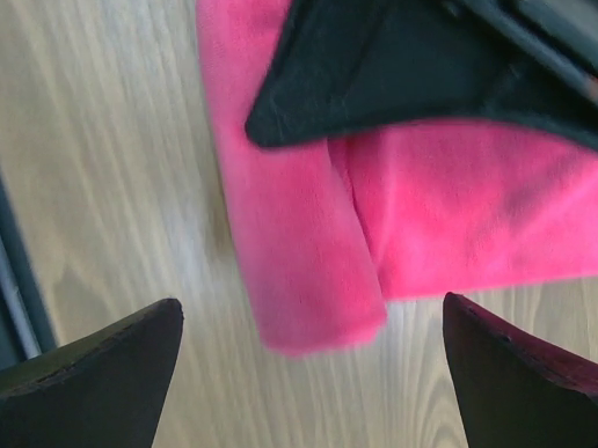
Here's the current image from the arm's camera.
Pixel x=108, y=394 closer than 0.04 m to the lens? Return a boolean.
False
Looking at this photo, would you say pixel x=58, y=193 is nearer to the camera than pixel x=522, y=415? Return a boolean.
False
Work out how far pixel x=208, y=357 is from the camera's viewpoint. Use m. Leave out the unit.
0.228
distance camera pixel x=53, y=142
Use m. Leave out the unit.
0.205
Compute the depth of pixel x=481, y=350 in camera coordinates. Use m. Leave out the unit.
0.108
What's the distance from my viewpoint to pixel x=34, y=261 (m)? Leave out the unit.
0.216
